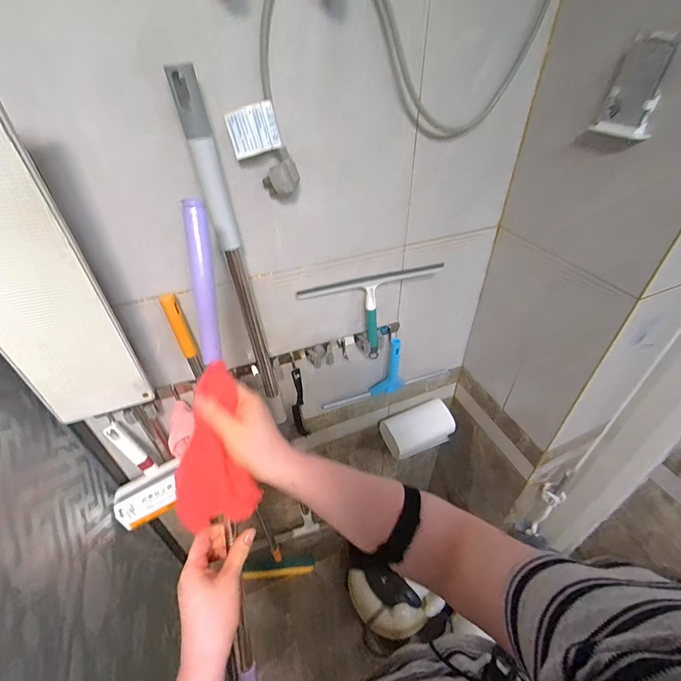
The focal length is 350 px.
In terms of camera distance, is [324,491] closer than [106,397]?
Yes

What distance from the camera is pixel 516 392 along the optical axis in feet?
2.85

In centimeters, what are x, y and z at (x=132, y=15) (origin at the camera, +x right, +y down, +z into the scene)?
(-21.2, -33.3, 35.6)

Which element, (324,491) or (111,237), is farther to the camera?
(111,237)

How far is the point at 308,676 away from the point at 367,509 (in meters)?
1.24

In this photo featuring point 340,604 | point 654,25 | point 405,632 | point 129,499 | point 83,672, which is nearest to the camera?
point 654,25

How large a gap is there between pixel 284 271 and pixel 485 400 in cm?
63.5

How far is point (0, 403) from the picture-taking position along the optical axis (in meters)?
0.43

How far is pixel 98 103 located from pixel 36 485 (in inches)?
18.58

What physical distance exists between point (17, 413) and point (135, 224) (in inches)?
11.09

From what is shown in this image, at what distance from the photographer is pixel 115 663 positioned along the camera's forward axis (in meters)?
0.55

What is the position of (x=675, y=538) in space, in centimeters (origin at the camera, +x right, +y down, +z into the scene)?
(75.7, 44.4, 79.2)

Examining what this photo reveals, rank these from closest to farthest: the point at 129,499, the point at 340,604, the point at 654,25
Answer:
the point at 654,25, the point at 129,499, the point at 340,604

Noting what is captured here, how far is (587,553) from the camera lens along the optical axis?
3.498 ft

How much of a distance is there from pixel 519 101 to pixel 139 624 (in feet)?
3.58

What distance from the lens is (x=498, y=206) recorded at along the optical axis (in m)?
0.67

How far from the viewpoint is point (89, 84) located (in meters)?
0.38

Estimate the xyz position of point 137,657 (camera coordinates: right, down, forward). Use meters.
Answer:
(-0.337, 0.529, 0.613)

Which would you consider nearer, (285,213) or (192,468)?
(192,468)

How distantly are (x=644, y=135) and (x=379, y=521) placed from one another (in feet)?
1.82

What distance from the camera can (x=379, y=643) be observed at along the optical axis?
120.9cm

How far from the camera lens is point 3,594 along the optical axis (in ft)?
1.24

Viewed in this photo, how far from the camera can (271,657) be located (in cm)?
121.6
